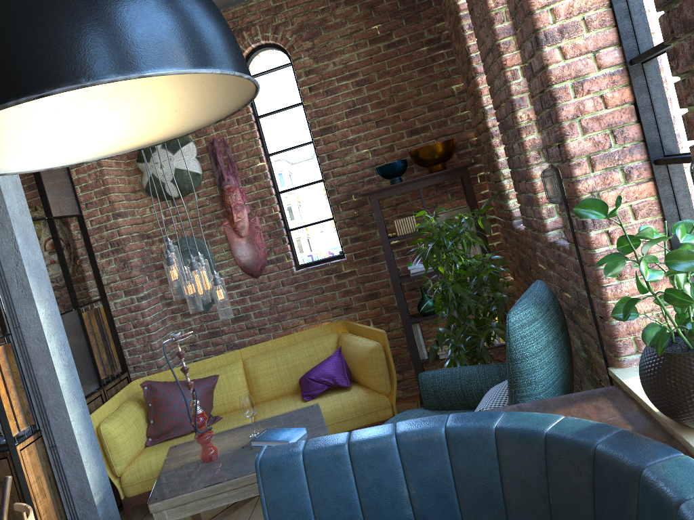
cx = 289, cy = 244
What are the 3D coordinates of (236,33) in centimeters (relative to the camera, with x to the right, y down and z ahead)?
(-41, -162, 458)

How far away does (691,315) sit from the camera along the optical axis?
5.12 ft

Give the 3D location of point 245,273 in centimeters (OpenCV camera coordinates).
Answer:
(-36, 23, 477)

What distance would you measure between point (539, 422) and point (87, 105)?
62.9 inches

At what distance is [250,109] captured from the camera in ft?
15.2

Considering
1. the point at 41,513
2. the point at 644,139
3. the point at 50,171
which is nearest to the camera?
the point at 644,139

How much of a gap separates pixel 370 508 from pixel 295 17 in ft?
11.8

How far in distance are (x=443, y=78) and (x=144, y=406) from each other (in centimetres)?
319

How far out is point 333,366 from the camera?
4214 millimetres

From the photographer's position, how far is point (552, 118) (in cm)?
213

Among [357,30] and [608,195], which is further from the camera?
[357,30]

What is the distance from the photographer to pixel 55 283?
16.6 feet

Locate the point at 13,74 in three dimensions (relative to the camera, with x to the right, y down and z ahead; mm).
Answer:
(-325, -200, 702)

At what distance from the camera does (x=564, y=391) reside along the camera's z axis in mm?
2321

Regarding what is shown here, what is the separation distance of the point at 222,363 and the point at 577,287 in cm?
285

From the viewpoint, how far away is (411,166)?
4438 millimetres

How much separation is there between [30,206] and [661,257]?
4.63 meters

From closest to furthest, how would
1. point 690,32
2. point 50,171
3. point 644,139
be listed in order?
1. point 690,32
2. point 644,139
3. point 50,171

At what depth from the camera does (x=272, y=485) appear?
2.14m

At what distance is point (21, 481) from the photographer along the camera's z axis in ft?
10.8

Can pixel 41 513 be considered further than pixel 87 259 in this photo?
No

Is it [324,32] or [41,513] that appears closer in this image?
[41,513]

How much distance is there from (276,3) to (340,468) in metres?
3.56
